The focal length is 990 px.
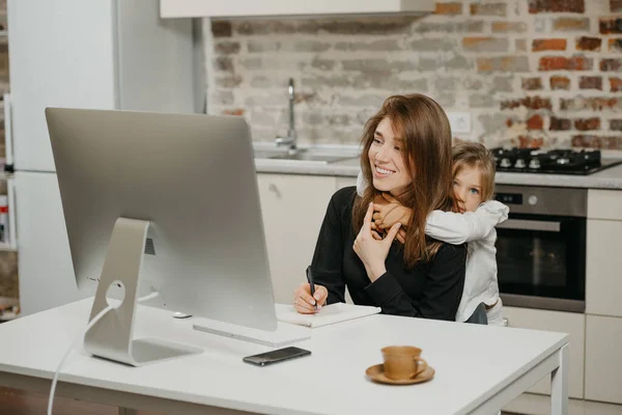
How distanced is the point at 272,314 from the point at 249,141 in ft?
1.18

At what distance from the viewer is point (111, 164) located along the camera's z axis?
6.89ft

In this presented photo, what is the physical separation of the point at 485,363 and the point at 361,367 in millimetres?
254

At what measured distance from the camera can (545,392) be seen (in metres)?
3.73

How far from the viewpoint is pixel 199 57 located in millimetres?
4957

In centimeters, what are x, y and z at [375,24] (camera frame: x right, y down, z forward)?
(30, -84, 455)

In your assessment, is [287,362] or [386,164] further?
[386,164]

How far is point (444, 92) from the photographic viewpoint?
4.44 meters

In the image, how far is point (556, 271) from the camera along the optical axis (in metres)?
3.77

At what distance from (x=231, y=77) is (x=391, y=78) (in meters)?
0.84

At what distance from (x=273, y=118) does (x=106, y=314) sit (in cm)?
282

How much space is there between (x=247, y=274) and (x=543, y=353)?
2.14 ft

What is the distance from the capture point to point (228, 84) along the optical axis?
4910 millimetres

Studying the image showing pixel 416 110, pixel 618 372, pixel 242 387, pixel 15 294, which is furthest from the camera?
pixel 15 294

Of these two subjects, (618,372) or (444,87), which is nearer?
(618,372)

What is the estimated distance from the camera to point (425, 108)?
100 inches

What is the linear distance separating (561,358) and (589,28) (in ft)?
7.58

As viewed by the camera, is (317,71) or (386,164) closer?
(386,164)

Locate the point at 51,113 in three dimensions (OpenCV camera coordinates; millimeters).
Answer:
(-577, -209, 2189)

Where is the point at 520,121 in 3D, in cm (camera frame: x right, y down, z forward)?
(92, -37, 430)

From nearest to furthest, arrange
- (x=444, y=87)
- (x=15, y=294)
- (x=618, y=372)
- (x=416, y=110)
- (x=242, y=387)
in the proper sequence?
(x=242, y=387)
(x=416, y=110)
(x=618, y=372)
(x=444, y=87)
(x=15, y=294)

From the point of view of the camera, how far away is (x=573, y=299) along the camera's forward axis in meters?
3.69

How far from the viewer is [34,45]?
455 cm
